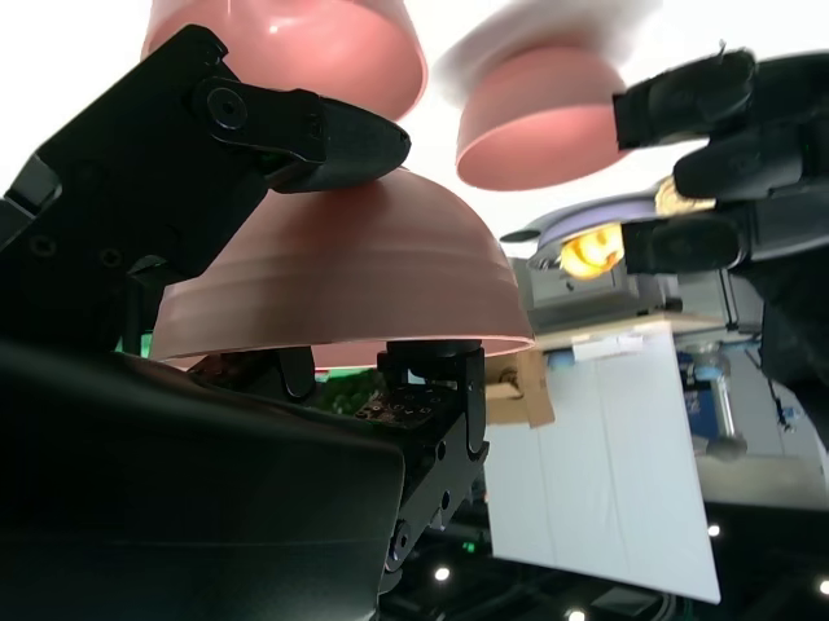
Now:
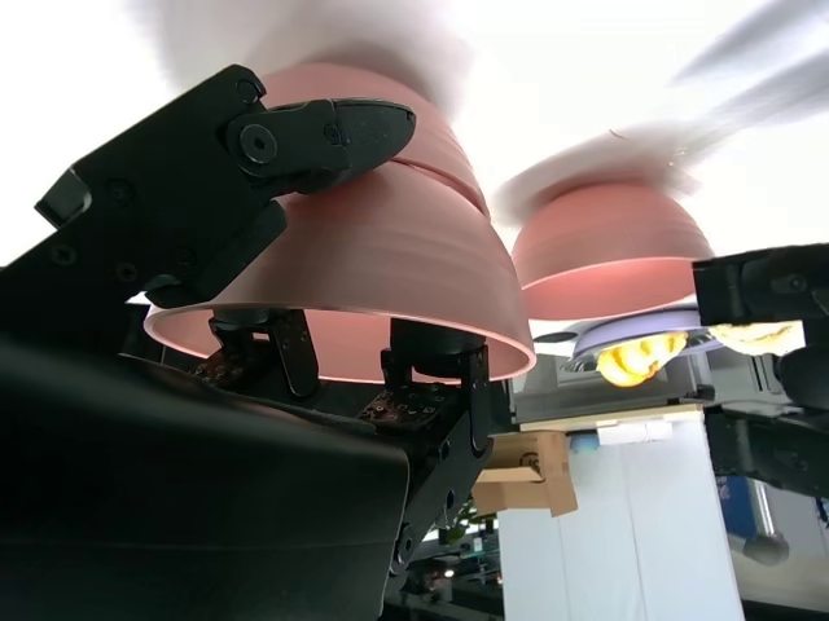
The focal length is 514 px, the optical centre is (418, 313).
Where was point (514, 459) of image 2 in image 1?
[494, 377]
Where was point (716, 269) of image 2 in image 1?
[630, 97]
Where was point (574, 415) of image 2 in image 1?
[550, 331]
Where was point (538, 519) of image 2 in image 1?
[517, 432]
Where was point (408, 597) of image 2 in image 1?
hidden
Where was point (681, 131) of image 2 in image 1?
out of view
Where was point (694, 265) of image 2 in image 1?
[614, 99]
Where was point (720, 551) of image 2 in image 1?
[685, 451]
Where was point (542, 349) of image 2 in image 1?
[509, 252]
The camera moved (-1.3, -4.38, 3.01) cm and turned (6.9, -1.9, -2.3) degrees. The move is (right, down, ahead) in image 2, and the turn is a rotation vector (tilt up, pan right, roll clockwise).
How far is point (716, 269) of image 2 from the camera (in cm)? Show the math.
Same point in image 1: (630, 97)
Lens distortion: small
With the camera's turn undone = (630, 97) rotated by (-6.9, 1.9, 2.3) degrees = (648, 173)
Shift in y = 173 - 269 = -96 px
Pixels from centre = 173 - 313 = -140 px
Depth = (focal length * move down - pixels from centre * move ahead) / shift = (514 * (-4.38) - (-140) * 3.01) / (-96) = (-2251.32 - (-421.4)) / (-96) = -1829.92 / (-96) = 19.1 cm
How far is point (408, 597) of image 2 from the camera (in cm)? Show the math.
Same point in image 1: hidden, so can't triangulate
Depth by eye ~ 479.0 cm
